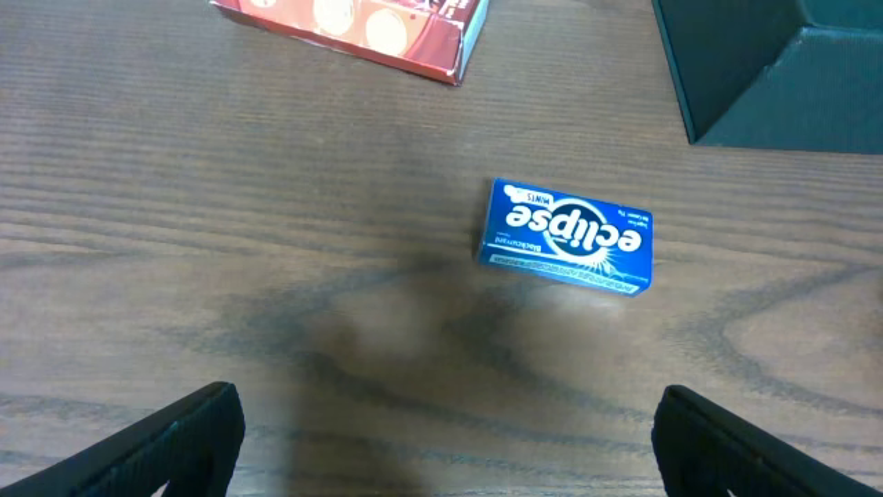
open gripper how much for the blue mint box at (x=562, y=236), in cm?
3.9
